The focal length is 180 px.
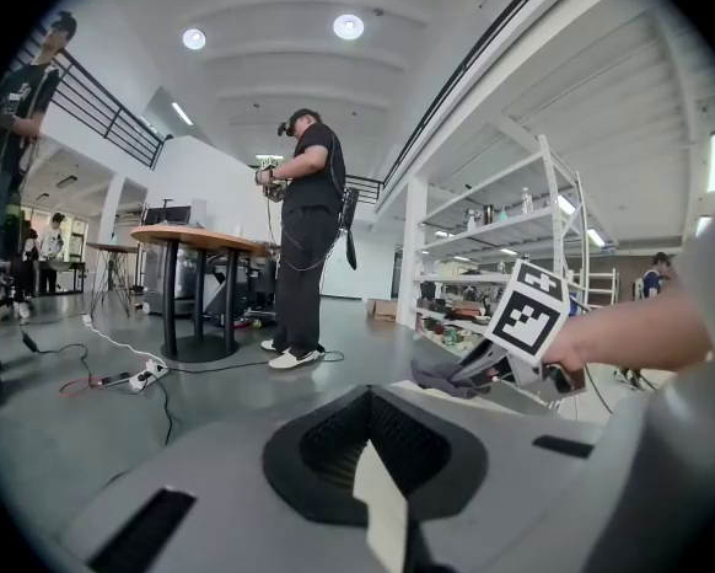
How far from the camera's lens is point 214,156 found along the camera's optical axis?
2857 millimetres

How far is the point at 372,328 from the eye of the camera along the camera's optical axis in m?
2.301

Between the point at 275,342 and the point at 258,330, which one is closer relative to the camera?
the point at 275,342

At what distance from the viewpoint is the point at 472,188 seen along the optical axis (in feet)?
4.747

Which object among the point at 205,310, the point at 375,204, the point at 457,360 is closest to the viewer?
the point at 457,360

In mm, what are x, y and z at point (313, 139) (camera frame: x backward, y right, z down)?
(-896, -254, -836)

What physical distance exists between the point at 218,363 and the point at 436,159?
120.33 inches

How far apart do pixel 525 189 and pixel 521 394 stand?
4.501ft

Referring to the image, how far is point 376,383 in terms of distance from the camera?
0.974m

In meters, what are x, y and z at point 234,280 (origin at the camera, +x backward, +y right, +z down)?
(-1.138, -0.835, -0.043)

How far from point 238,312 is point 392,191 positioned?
3.484 meters

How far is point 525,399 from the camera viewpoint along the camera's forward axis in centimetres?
71.2

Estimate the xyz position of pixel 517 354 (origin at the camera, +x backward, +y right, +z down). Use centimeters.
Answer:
(-13.6, 15.3, 6.5)

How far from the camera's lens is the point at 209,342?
1199 millimetres

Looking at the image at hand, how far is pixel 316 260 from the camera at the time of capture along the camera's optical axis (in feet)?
3.261

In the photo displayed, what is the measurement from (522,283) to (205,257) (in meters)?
1.769

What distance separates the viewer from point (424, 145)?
85.80 inches

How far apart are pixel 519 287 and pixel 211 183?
449.4cm

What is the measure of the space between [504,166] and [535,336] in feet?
10.938

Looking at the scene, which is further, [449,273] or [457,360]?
[449,273]

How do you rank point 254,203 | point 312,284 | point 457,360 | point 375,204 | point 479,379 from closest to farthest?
1. point 479,379
2. point 312,284
3. point 457,360
4. point 254,203
5. point 375,204

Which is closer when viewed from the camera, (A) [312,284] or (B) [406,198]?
(A) [312,284]

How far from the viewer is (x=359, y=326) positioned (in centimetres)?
236.7
